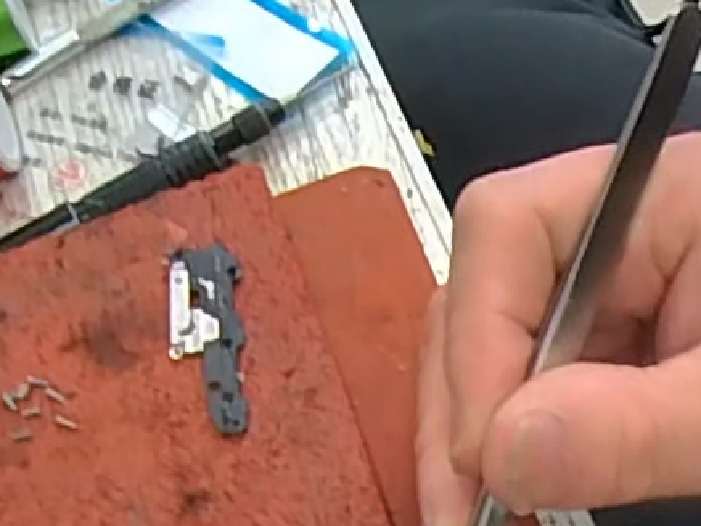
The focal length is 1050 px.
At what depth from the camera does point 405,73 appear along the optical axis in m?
0.396

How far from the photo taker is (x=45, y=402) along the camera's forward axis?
237 millimetres

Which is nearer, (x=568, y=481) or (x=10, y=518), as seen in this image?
(x=568, y=481)

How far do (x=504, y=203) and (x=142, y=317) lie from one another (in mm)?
98

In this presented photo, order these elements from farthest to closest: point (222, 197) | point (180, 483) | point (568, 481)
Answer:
point (222, 197)
point (180, 483)
point (568, 481)

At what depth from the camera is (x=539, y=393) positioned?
0.177 m

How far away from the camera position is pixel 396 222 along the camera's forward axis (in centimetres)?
28.3

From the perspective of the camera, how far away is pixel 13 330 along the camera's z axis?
24.9 centimetres

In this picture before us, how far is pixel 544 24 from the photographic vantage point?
0.406 metres

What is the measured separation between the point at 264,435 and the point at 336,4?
159 mm

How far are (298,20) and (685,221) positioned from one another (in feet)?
0.572

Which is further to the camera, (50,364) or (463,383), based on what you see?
(50,364)

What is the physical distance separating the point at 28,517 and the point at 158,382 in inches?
1.54

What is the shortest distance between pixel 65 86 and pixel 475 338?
0.652ft

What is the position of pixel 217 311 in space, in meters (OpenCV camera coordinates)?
(-0.030, 0.011, 0.241)

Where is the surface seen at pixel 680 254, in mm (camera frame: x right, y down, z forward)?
(60, -1, 192)

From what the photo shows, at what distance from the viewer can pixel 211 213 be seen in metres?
0.257

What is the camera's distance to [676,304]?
0.633 ft

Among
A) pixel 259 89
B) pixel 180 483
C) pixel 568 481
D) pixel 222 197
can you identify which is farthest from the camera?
pixel 259 89

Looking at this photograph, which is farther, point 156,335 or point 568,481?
point 156,335

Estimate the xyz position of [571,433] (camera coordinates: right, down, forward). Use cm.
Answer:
(3.7, 2.8, 17.5)

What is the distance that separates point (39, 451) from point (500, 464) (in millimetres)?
110

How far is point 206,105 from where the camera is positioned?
31.9 centimetres
